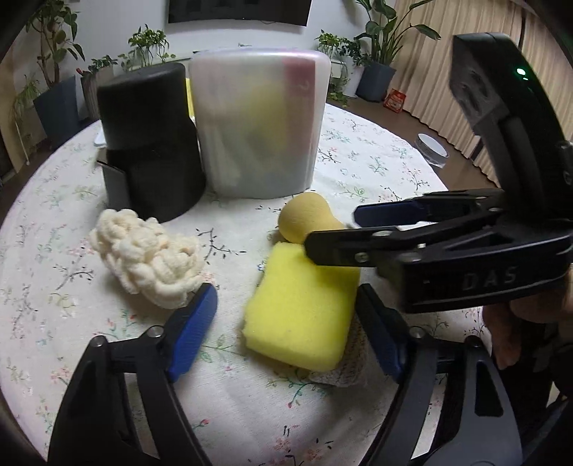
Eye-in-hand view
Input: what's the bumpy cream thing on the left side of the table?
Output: It looks like a bunched-up, chunky cream scrubber or piece of knitted fabric.
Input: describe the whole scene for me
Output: A black gripper reaches over a round table with a floral-patterned white cover, where a yellow block, a bumpy cream item and a couple of containers sit. Another black mechanical device comes in from the right, with a hand partly visible near it. Potted plants, a white cabinet and a curtain are in the background.
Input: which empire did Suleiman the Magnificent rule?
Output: He ruled the Ottoman Empire.
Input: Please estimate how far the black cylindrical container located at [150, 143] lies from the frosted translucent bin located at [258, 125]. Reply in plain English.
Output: It comes to 7.5cm.
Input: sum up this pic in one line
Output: Two black gripper devices are working over a floral-covered table with a yellow block, a cream bumpy item and some containers on it.
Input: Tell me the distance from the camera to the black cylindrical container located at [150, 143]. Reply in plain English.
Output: I'd estimate 11.7cm.
